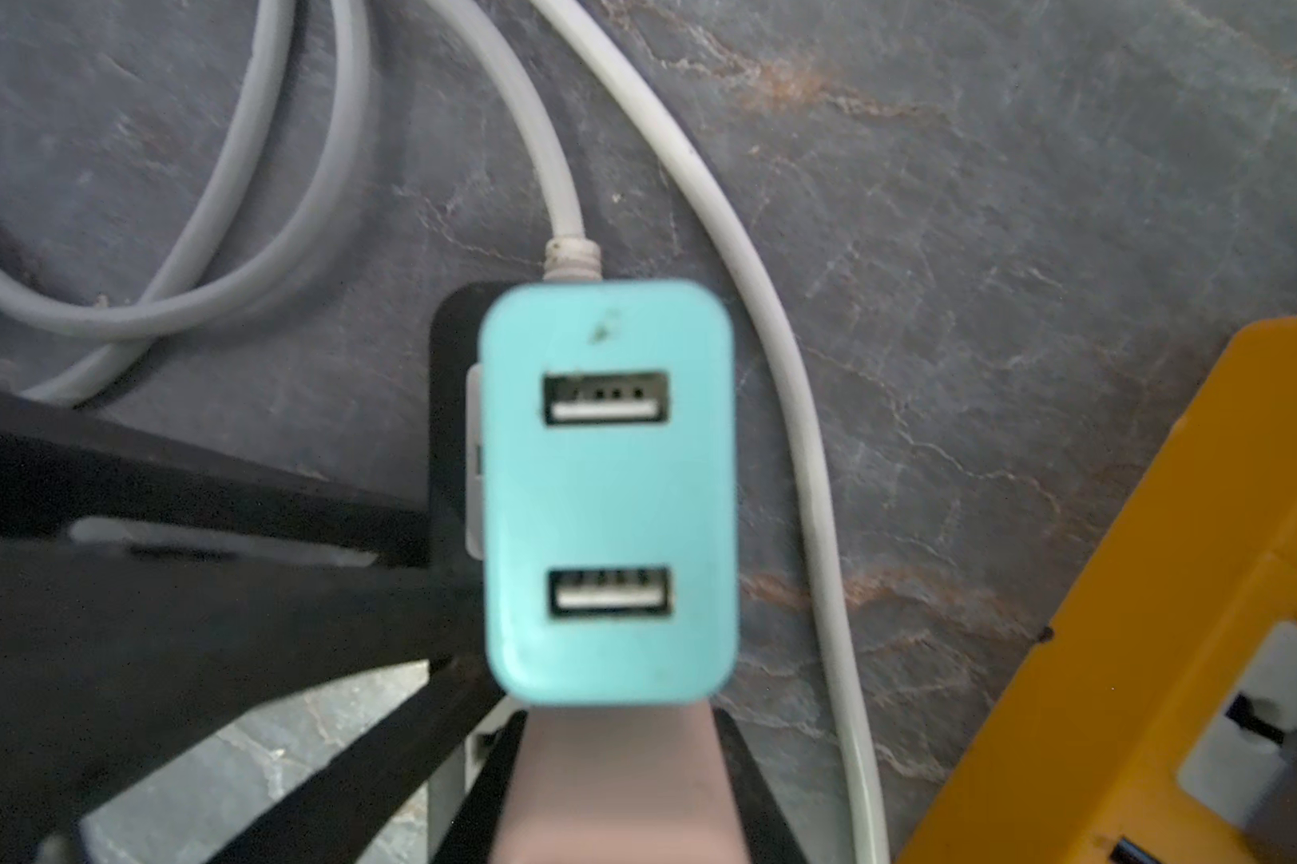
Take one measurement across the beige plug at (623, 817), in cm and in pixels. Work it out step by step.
Actual size ≈ 2.6 cm
Endpoints: (501, 817), (739, 817)
Apparent size = 739 − 501 = 238 px
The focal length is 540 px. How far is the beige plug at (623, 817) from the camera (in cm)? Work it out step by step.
Depth = focal length × actual size ÷ apparent size = 540 × 2.6 ÷ 238 = 5.9 cm
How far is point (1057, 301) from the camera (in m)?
0.126
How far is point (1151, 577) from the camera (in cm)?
11.1
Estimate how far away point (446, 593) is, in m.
0.078
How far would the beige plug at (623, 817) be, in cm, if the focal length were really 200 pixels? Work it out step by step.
Depth = focal length × actual size ÷ apparent size = 200 × 2.6 ÷ 238 = 2.2 cm
